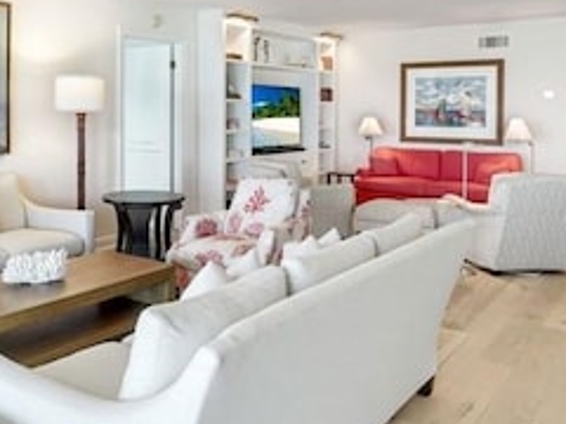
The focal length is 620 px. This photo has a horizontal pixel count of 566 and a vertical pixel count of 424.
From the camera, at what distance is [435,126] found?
26.7 ft

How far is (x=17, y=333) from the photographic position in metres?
2.92

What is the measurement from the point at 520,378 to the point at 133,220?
2.87m

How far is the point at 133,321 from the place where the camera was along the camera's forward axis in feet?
10.2

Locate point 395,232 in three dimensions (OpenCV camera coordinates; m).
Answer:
(0.42, 0.06, 2.59)

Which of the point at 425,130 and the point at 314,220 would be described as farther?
the point at 425,130

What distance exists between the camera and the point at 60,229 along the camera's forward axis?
4.17 m

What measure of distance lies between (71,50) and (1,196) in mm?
1460

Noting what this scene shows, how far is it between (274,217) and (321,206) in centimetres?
128

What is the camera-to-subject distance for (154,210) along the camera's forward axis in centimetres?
497

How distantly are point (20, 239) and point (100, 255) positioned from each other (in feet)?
2.36

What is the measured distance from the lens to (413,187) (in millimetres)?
7159

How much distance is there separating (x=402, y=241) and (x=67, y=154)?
11.1 feet

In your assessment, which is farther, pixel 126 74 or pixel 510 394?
pixel 126 74

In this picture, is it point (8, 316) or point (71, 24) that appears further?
point (71, 24)

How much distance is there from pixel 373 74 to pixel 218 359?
7587 mm

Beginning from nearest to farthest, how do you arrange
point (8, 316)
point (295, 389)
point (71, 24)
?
point (295, 389)
point (8, 316)
point (71, 24)

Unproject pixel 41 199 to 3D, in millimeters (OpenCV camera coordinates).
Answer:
(-1990, -111, 4831)

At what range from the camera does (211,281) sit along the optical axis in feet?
6.25

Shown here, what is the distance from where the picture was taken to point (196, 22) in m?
6.16

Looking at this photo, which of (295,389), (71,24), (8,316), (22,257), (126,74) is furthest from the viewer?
(126,74)

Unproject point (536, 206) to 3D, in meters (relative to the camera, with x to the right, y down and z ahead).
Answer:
(1.84, -0.09, 5.02)

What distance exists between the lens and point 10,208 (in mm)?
4197
